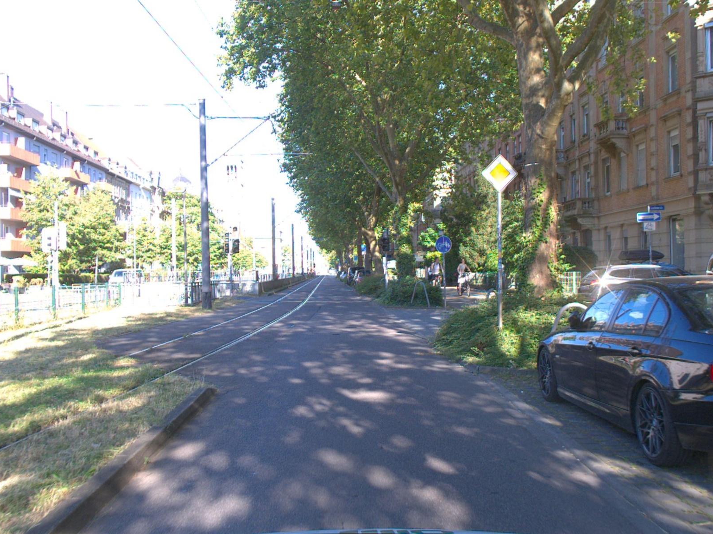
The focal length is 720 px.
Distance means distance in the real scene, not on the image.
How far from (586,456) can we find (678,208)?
28.9 meters

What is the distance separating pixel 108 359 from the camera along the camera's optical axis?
12.7m

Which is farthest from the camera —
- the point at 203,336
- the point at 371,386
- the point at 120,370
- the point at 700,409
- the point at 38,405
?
the point at 203,336

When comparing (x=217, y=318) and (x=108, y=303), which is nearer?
(x=217, y=318)

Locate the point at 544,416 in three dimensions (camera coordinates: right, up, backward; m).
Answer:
(1.99, -1.51, -7.63)

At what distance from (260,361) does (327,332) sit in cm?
601

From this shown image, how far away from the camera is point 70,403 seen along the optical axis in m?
8.50

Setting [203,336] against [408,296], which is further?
[408,296]

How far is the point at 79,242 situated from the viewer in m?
58.3

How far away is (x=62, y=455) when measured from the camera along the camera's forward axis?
5.98m

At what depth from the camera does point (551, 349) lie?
8178 mm

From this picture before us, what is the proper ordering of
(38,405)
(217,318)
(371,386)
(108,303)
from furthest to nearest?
(108,303)
(217,318)
(371,386)
(38,405)

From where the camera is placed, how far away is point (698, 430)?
5036 millimetres

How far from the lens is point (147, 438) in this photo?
6206 millimetres

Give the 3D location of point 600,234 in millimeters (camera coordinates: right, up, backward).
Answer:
(13990, 1769, -41200)

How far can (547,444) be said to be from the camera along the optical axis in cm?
645

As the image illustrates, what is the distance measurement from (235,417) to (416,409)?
2.03m

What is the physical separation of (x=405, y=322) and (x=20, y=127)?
2571 inches

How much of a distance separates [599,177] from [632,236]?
5303mm

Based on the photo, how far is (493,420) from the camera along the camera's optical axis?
7522mm

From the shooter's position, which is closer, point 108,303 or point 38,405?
point 38,405

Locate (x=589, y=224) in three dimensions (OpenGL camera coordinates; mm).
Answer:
(13455, 2342, -41547)

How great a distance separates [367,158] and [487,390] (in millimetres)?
31660
